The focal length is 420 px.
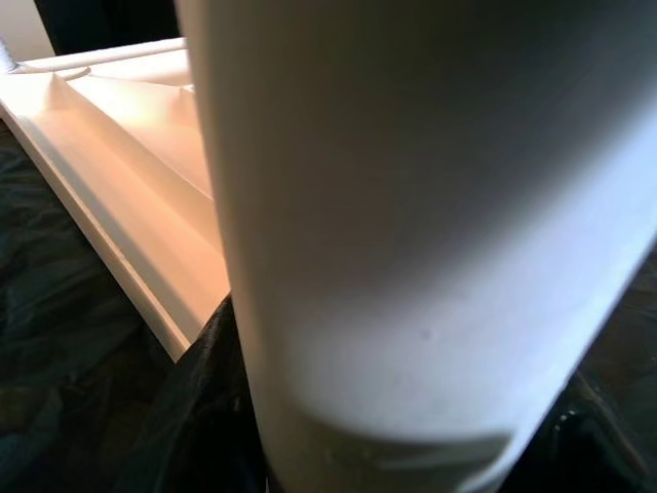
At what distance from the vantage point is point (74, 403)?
0.445ft

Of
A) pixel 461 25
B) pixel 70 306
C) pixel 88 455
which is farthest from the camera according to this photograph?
pixel 70 306

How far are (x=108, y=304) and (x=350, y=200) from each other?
0.16 meters

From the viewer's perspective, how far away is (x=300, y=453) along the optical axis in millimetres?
60

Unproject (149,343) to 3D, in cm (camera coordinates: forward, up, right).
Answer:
(15.7, -3.9, -6.8)

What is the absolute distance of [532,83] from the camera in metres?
0.04

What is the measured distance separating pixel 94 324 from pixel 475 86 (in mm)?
171

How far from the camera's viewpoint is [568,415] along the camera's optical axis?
5.9cm

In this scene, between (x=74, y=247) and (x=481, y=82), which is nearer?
(x=481, y=82)

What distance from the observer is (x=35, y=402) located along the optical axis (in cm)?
13.6

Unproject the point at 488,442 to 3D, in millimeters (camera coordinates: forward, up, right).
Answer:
(58, -29, 23)

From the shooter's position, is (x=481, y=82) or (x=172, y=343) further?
(x=172, y=343)

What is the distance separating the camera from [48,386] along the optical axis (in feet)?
0.46

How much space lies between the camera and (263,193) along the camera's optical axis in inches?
2.08

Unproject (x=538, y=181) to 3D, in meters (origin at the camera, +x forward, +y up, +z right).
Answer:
(0.046, 0.007, 0.024)

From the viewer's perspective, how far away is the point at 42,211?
231 mm

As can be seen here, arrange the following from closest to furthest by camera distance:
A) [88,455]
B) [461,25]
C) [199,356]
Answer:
[461,25]
[199,356]
[88,455]

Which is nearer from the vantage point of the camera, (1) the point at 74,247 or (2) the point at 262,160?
(2) the point at 262,160

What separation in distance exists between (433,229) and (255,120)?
0.03 meters

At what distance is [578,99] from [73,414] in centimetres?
15.8

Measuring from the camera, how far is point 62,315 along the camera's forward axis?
6.59 inches

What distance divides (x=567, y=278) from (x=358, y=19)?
0.136 ft

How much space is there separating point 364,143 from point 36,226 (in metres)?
0.24
